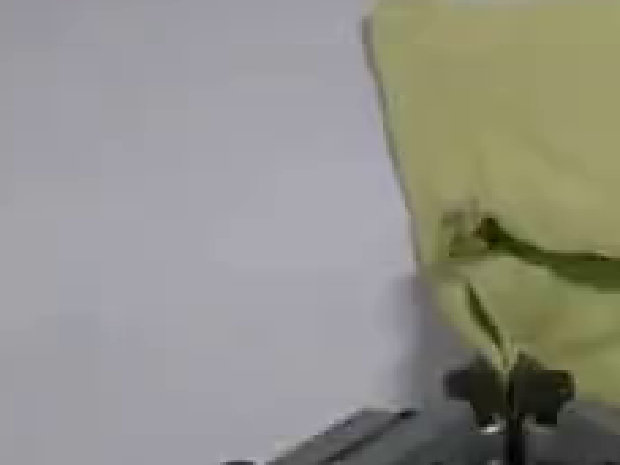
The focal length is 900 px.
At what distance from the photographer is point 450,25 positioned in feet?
1.405

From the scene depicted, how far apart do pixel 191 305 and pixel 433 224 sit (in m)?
0.080

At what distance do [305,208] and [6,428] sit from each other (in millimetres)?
117

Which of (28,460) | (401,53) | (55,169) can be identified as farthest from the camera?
(401,53)

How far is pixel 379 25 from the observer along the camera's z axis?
1.419 ft

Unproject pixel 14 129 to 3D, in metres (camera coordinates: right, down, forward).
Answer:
(-0.115, -0.042, 0.377)

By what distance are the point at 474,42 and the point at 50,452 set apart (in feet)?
0.879

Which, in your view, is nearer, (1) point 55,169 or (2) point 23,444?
(2) point 23,444

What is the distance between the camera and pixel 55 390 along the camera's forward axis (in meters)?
0.251

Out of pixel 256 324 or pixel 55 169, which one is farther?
pixel 55 169

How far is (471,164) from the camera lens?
324mm

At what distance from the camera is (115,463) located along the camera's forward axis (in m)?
0.228

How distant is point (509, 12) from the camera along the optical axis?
0.440 m

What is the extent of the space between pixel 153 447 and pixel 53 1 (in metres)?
0.337

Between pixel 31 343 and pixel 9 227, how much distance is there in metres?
0.063

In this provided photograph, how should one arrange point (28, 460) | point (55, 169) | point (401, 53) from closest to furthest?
point (28, 460), point (55, 169), point (401, 53)

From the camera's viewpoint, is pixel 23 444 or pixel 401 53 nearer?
pixel 23 444

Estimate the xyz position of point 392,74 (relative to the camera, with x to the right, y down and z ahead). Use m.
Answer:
(0.037, -0.069, 0.390)

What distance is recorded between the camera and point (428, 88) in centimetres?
37.6

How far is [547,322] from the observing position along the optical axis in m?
0.252

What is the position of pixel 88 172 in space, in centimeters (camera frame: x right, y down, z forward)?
(-7.9, -2.3, 34.4)

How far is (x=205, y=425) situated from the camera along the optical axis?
0.773 feet

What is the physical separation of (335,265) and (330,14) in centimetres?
21.4
